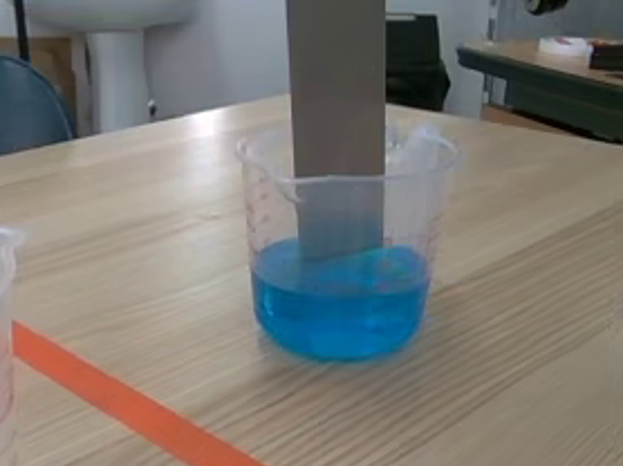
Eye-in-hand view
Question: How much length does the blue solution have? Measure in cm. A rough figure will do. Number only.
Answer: 7

